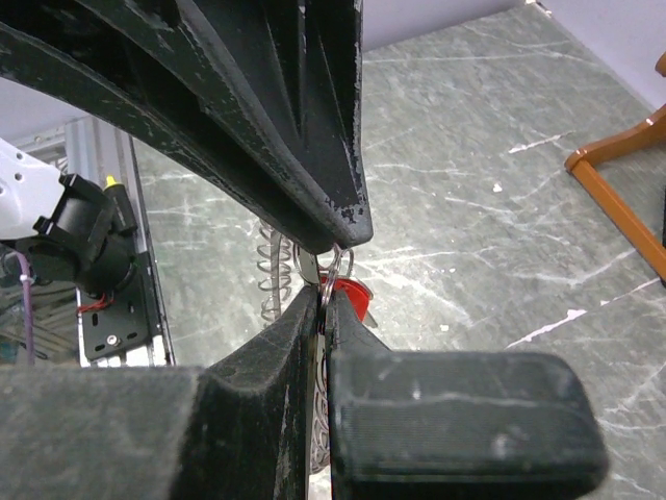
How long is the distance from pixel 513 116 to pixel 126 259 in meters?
0.548

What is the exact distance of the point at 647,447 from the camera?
0.376 meters

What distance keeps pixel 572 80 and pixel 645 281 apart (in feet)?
1.091

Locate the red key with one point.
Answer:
(353, 295)

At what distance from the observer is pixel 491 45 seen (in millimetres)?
664

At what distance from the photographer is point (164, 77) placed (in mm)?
101

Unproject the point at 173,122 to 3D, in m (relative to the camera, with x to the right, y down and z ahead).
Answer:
(-0.042, -0.031, 0.102)

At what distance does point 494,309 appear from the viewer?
0.447 metres

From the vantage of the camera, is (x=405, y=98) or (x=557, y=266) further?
(x=405, y=98)

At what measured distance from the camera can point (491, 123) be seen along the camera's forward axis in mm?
580

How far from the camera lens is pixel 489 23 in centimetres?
69.2

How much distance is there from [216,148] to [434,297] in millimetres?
384

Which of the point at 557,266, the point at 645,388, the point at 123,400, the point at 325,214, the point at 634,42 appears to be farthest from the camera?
the point at 634,42

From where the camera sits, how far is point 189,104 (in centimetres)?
10.5

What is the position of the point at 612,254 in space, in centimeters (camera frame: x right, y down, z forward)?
(31.6, 0.9, 47.2)

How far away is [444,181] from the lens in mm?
535

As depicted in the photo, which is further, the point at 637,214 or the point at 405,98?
the point at 405,98

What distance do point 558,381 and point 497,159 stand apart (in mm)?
565
